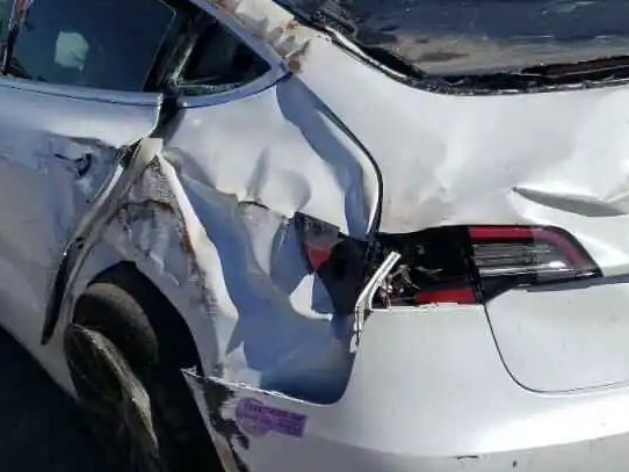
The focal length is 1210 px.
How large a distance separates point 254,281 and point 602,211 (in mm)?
751

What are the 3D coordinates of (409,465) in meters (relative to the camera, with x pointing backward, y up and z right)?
(-2.42, -0.46, 0.19)

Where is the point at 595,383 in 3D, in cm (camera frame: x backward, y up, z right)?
(-250, -30, 58)

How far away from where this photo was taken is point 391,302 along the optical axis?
7.88ft

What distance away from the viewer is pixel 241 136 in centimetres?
282

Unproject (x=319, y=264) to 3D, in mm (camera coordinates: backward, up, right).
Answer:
(-2486, -59, 11)

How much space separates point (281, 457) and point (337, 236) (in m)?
0.51

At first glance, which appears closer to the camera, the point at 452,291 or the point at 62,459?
the point at 452,291

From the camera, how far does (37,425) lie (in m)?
3.88

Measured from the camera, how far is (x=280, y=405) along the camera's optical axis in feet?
8.35

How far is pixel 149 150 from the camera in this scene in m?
3.02

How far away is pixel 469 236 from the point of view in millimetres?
2392

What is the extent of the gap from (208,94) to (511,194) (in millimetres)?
938

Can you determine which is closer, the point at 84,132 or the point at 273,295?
the point at 273,295

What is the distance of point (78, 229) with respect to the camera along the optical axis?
328 centimetres

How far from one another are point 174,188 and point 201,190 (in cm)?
9

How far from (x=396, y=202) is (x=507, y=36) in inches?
32.2

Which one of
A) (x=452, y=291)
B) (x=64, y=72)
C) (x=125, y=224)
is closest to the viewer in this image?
(x=452, y=291)

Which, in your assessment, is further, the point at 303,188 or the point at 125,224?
the point at 125,224

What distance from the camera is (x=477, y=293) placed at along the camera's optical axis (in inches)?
94.9

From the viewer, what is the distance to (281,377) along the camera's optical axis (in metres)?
2.56

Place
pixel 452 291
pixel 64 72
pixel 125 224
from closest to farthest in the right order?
1. pixel 452 291
2. pixel 125 224
3. pixel 64 72

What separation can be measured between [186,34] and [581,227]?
1.28 m
